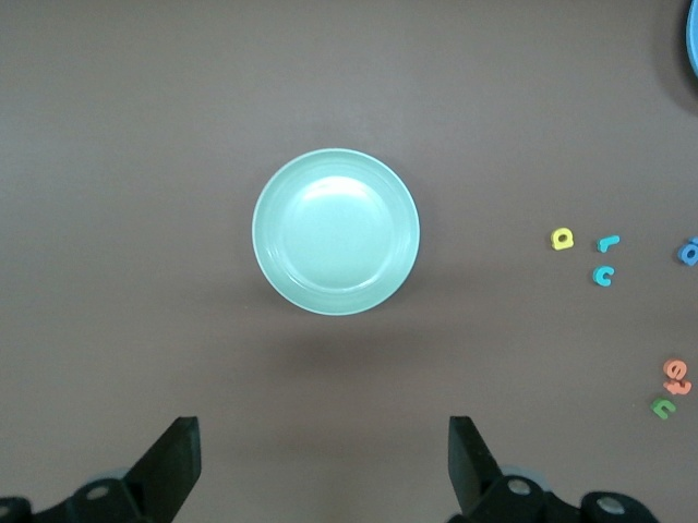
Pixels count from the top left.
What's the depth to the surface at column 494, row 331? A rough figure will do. about 55 cm
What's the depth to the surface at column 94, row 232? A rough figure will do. about 52 cm
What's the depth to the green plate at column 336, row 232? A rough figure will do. about 52 cm
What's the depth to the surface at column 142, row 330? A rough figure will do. about 54 cm
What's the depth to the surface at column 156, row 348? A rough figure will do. about 55 cm
